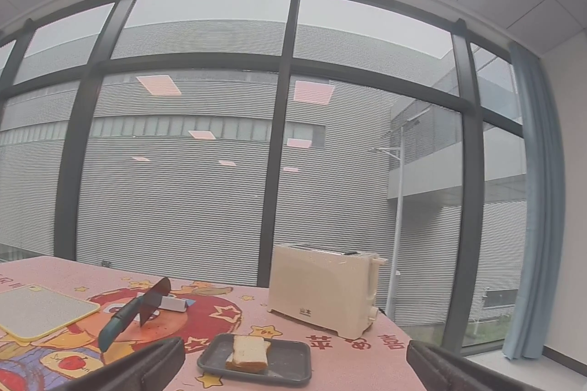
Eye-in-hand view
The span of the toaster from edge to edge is 16.2 cm.
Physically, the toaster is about 23.8 cm in length.
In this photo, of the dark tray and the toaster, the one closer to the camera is the dark tray.
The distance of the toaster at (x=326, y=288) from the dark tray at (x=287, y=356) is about 15.9 cm.
